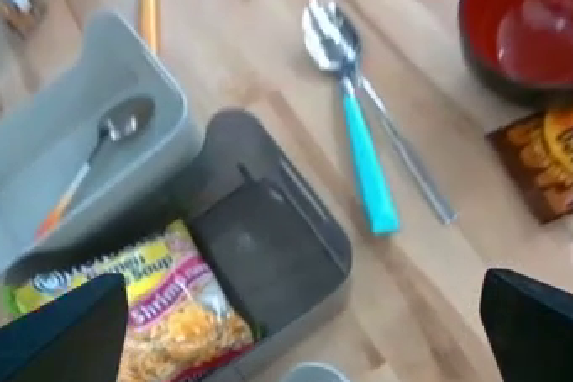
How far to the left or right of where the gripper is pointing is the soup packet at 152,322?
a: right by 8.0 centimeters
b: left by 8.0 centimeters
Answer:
b
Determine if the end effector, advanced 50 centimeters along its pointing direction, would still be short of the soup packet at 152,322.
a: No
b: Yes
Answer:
a
